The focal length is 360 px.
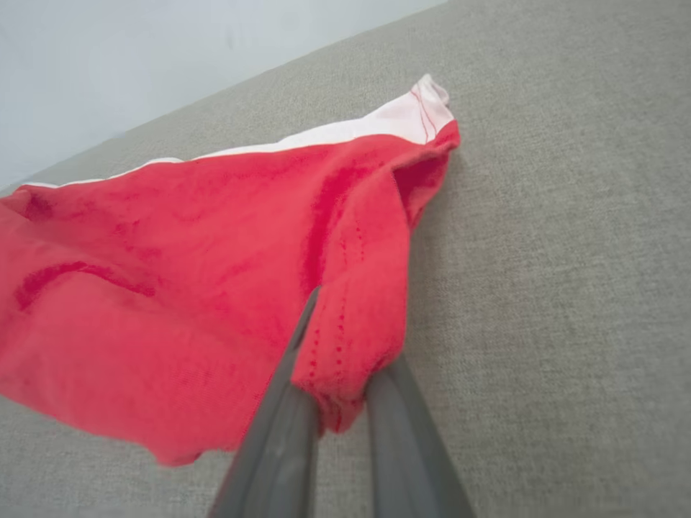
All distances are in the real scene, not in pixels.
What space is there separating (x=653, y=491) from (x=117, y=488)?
0.204 meters

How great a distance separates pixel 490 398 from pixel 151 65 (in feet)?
1.907

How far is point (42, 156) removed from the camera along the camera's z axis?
609 millimetres

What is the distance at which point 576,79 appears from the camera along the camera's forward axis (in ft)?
0.583

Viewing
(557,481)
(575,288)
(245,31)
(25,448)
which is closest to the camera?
(557,481)

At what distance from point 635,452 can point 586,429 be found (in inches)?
0.50

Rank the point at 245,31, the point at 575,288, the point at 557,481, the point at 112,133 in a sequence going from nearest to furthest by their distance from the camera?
the point at 557,481
the point at 575,288
the point at 245,31
the point at 112,133

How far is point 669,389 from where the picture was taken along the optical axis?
9.3cm

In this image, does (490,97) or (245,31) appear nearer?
(490,97)

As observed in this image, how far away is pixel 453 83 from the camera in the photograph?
21.6 cm

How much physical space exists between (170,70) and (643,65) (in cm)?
53.2

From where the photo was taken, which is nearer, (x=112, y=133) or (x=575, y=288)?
(x=575, y=288)

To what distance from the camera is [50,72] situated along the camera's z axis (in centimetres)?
50.7

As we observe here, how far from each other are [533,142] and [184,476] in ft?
0.703

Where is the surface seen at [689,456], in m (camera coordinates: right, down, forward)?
(0.093, 0.053, 0.083)

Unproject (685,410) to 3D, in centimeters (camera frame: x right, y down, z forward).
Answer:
(9.6, 4.2, 8.9)

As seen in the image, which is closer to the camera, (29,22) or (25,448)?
(25,448)

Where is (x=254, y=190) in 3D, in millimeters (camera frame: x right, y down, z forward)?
(-52, -39, 206)

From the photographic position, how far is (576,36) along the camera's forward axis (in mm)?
200

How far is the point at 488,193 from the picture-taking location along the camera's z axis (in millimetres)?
156

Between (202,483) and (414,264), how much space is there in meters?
0.127

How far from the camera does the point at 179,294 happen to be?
185mm

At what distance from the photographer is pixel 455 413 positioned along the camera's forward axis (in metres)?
0.113
